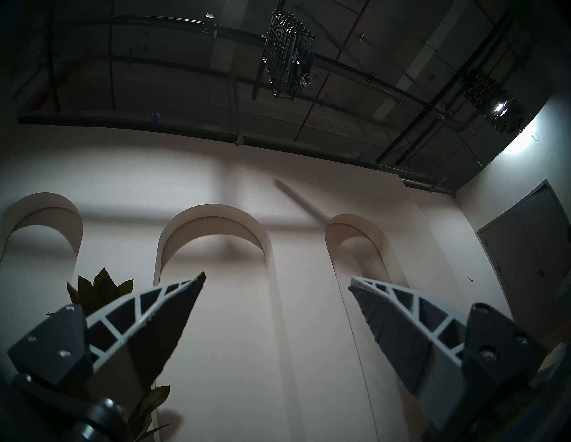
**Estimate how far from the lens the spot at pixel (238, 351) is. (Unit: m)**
About 1.346m.

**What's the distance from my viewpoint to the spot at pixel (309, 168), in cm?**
About 240.4cm.

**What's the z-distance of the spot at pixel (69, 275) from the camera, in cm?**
About 118.9cm.

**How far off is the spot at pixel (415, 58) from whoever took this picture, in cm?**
About 344.7cm.

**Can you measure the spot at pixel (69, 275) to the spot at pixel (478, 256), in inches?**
About 199.0in.

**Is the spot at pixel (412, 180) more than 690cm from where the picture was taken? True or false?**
False.

